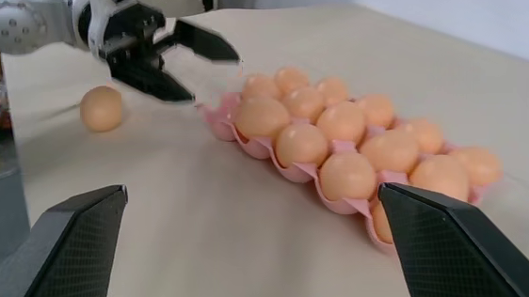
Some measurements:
The span of the egg near [347, 174] from edge to edge is 4.0 cm.
The camera is separated from the egg near [347, 174] by 26.6 cm.
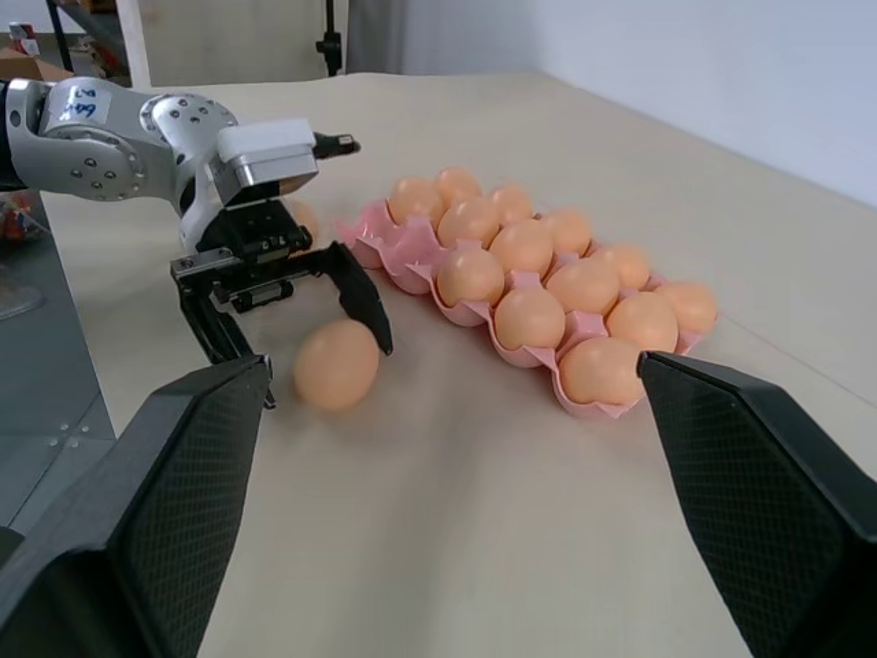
The camera is separated from the egg near [336, 359] by 26.6 cm.
